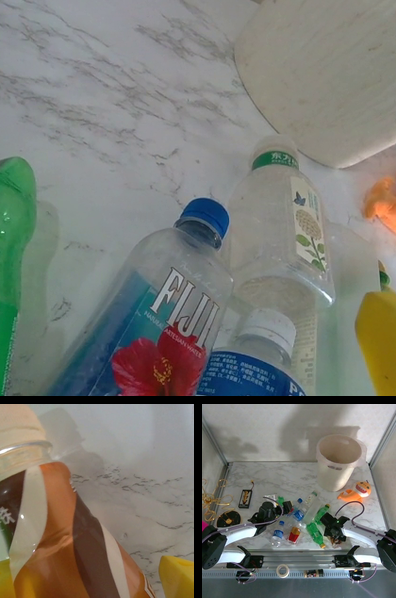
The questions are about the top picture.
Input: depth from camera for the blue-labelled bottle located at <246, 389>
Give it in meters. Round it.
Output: Close to 0.17 meters.
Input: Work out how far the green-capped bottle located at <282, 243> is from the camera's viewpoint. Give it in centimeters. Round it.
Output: That's 23 centimeters.
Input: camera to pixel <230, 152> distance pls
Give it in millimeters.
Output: Its depth is about 342 millimeters.
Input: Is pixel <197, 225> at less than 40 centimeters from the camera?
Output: Yep
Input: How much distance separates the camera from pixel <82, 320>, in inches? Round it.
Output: Approximately 8 inches.
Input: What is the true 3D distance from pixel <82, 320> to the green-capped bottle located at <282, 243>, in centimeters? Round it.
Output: approx 12 centimeters
